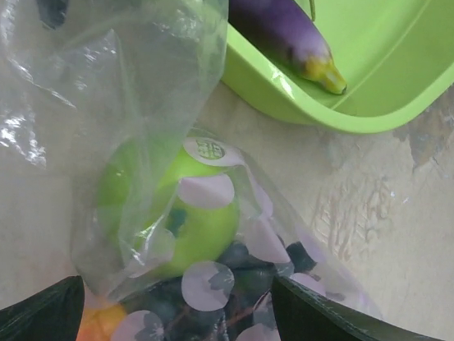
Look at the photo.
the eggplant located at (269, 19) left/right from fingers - 5.6cm right
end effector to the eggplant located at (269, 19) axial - 14.4cm
